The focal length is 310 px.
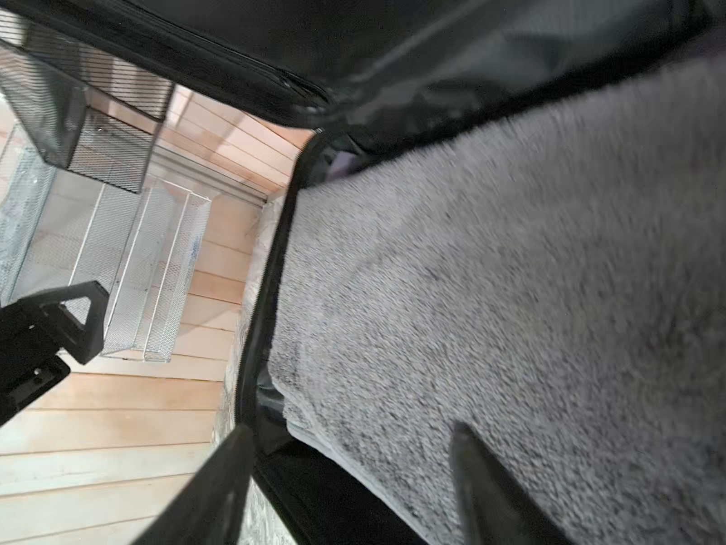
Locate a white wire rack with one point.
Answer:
[131,265]

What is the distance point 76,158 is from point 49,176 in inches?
3.64

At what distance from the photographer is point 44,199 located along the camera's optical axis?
0.500m

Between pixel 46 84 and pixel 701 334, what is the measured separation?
508 mm

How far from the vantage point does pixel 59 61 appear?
0.760 ft

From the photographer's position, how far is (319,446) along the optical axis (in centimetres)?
24.0

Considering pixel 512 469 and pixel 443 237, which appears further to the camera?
pixel 443 237

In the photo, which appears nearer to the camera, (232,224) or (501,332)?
(501,332)

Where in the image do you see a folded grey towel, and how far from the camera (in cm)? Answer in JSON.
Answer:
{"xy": [523, 291], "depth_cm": 14.7}

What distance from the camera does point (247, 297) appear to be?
27.92 inches

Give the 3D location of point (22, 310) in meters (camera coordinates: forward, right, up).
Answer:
(0.225, -0.269, -0.028)

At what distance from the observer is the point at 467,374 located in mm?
156

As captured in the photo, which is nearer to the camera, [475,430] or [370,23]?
[475,430]

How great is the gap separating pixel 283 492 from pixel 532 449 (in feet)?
0.695

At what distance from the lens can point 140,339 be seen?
23.06 inches

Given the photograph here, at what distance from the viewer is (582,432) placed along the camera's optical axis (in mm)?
123

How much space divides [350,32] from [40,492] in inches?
34.75

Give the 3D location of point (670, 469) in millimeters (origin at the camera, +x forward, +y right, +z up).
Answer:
(105, 100, -60)

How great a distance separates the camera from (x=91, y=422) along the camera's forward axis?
0.595 m

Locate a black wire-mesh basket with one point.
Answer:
(75, 108)
